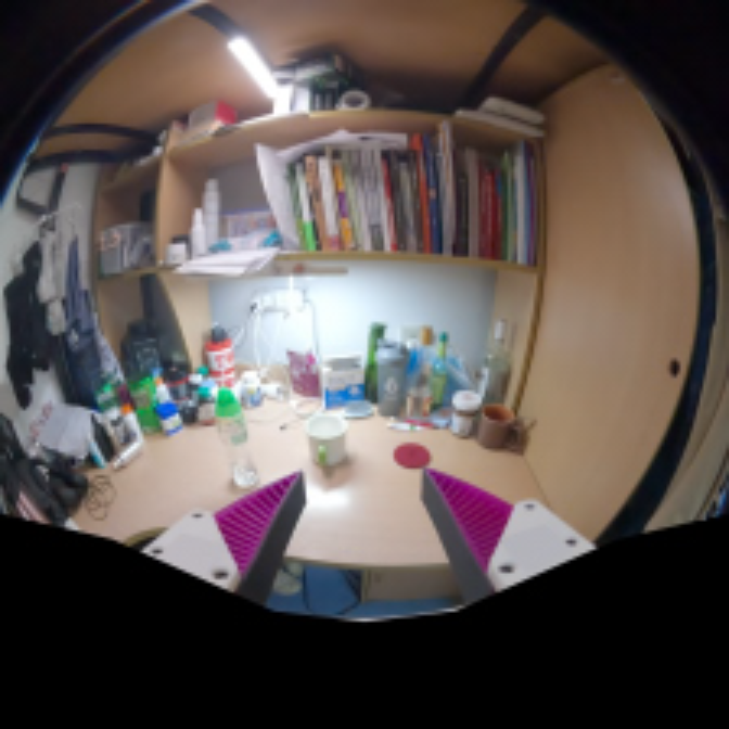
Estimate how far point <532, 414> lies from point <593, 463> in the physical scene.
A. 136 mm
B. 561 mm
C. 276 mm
C. 276 mm
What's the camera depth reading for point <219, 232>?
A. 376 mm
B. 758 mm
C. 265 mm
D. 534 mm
B. 758 mm
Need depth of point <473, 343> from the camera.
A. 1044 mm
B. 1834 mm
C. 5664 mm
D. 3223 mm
A. 1044 mm
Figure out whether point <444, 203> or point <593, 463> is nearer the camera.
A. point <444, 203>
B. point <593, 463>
B. point <593, 463>
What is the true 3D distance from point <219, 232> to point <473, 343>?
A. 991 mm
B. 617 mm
A. 991 mm
